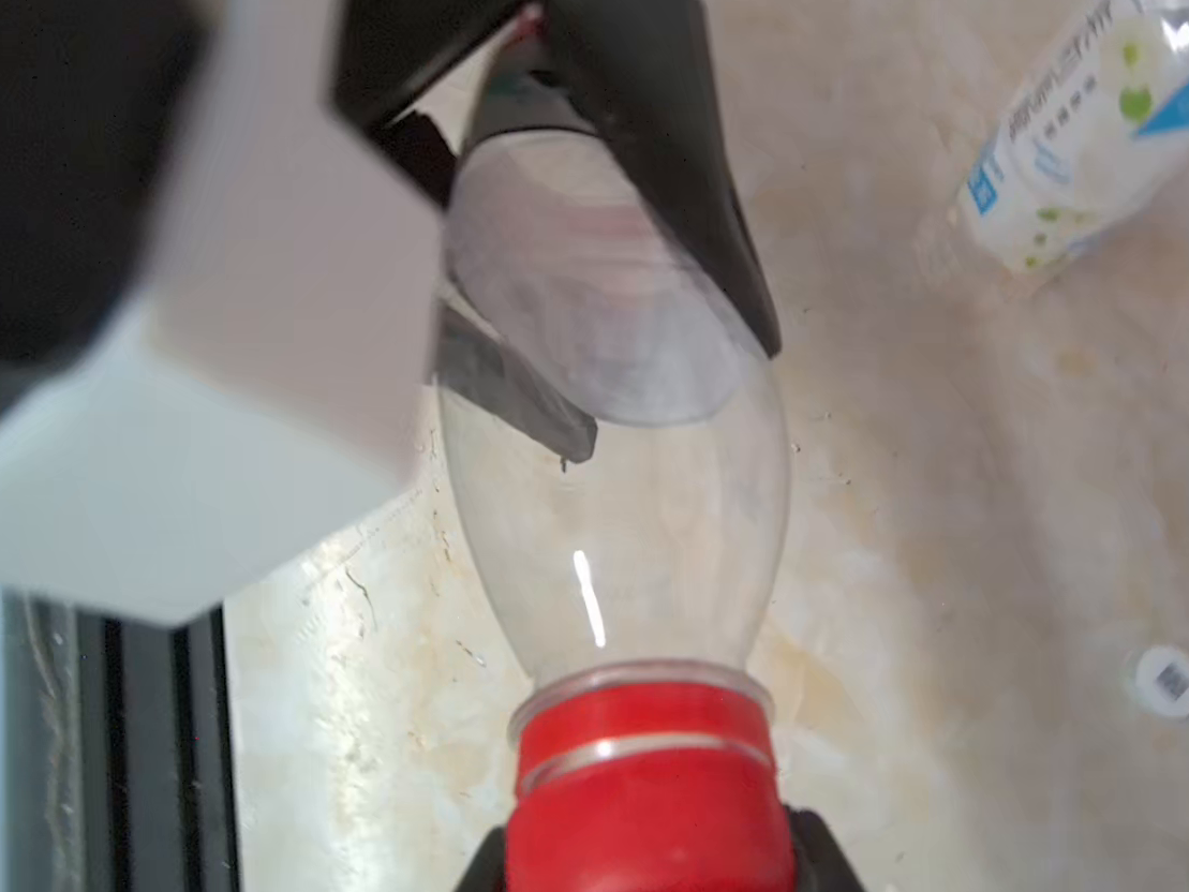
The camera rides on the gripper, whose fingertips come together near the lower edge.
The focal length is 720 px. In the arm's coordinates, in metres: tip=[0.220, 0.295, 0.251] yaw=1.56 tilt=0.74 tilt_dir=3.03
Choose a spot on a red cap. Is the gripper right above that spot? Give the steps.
Red cap: at (645, 831)
Spot straight below the gripper: (650, 858)
Gap right in the picture ≈ -0.002 m
Gap up in the picture ≈ 0.008 m
Picture right, in the arm's axes = (cos(yaw), sin(yaw)) = (cos(1.56), sin(1.56)) = (0.011, 1.000)
Picture up, in the arm's axes = (-sin(yaw), cos(yaw)) = (-1.000, 0.011)
Move = gap right × picture right + gap up × picture up = -0.002 × (0.011, 1.000) + 0.008 × (-1.000, 0.011) = (-0.008, -0.002) m
Goal = tip + move = (0.220, 0.295) + (-0.008, -0.002) = (0.212, 0.293) m
Length of the move = √((-0.008)² + (-0.002)²) = 0.008 m
Lined up (within 0.02 m)? 0.008 < 0.02, so yes
